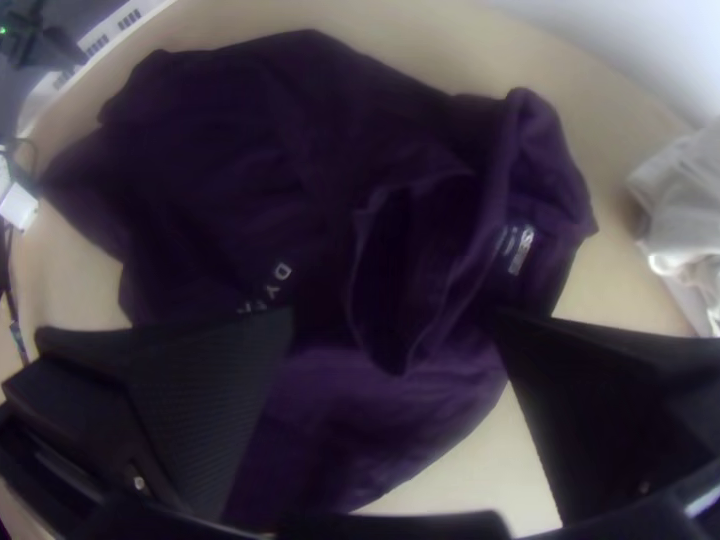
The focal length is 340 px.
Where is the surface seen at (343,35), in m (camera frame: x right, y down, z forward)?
(-0.028, -0.288, 0.355)

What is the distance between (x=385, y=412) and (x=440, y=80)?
0.313m

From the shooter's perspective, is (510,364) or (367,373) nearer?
(510,364)

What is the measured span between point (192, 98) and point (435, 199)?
29.5 cm

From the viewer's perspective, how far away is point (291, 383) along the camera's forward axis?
0.720 ft

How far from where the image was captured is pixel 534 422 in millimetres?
81

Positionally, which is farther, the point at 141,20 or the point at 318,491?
the point at 141,20

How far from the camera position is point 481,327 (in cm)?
20.9

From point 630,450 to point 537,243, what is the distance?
20.9 cm

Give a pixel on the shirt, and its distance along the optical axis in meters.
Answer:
(246, 181), 0.280 meters

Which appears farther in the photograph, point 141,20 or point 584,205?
point 141,20

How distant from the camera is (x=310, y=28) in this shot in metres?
0.369

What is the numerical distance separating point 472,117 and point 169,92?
0.337m

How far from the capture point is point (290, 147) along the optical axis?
0.281 meters

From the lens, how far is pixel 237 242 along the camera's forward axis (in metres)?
0.262

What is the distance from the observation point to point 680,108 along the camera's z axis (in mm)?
328

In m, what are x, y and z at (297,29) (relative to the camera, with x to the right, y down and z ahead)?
(-0.093, -0.315, 0.371)

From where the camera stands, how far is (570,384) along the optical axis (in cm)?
6.4
